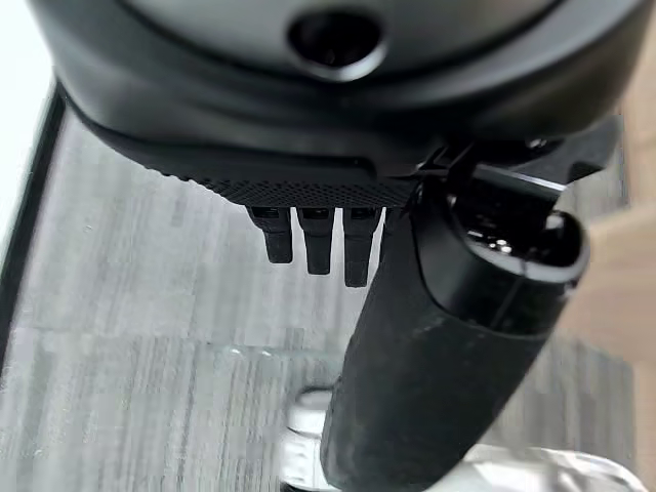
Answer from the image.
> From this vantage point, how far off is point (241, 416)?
541 millimetres
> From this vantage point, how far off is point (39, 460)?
521 millimetres
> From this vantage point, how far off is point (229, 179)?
69 millimetres
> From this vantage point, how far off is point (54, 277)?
561 millimetres
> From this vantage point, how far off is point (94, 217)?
578 millimetres
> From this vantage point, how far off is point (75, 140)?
596 millimetres
